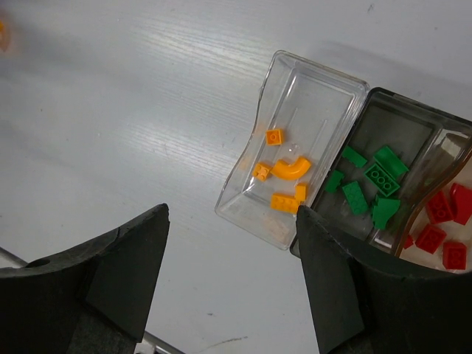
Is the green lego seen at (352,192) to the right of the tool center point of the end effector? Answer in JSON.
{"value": true}
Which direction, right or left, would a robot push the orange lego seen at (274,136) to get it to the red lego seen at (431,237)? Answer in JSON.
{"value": "right"}
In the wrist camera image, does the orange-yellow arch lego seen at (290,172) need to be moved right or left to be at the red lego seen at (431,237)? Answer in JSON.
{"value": "right"}
